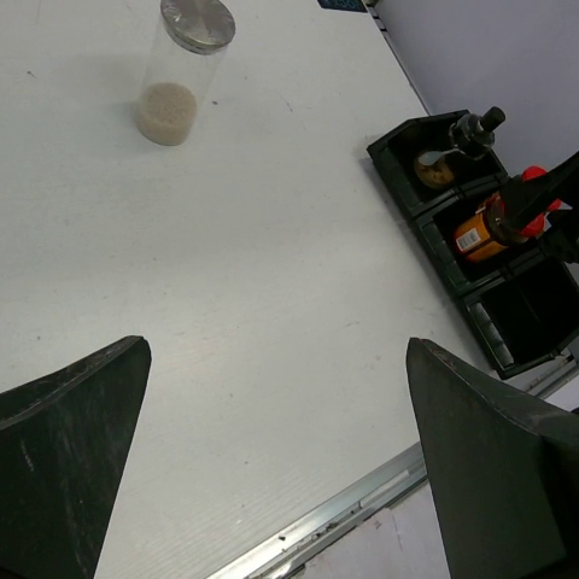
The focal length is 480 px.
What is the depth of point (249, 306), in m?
0.513
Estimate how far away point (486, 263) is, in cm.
63.7
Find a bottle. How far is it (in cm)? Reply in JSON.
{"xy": [196, 29], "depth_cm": 42.0}
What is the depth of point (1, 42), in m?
0.497
